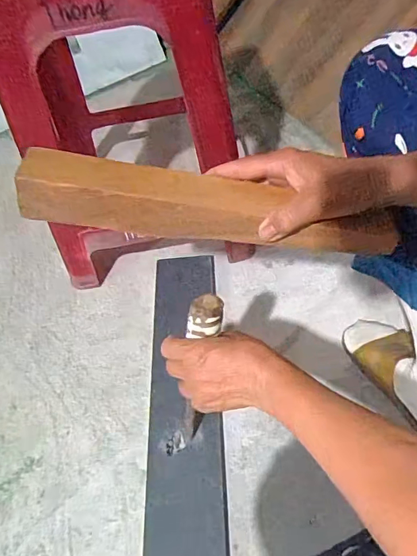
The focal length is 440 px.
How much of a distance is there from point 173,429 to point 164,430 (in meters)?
0.013

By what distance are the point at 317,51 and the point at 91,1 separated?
681 mm

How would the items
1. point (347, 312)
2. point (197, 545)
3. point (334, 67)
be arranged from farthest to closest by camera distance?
point (334, 67) → point (347, 312) → point (197, 545)

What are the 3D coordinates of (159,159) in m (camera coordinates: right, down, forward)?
(-0.112, -0.272, 1.013)

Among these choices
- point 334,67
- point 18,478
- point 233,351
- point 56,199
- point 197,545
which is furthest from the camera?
point 334,67

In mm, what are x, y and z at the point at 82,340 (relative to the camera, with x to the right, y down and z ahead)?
(-195, 98, 683)

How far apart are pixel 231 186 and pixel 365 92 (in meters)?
0.173

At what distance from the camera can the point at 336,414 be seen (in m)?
0.321

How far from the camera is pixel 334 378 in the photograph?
0.606 meters

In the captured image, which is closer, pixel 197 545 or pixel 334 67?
pixel 197 545

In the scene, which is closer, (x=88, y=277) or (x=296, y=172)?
(x=296, y=172)

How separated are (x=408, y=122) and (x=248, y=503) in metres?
0.457

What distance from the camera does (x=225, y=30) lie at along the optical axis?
1.148m

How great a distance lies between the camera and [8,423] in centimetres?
61.1

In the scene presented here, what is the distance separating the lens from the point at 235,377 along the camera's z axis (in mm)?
403

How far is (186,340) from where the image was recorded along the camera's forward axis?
0.441 m

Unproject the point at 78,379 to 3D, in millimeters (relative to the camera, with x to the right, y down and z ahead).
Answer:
(-192, 150, 647)

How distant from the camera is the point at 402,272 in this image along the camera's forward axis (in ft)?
1.527

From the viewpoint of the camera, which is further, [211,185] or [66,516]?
[66,516]

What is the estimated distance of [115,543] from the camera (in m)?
0.518

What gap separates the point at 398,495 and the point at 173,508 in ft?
1.166

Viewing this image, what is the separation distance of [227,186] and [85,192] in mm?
118

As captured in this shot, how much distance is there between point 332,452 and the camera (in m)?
0.304
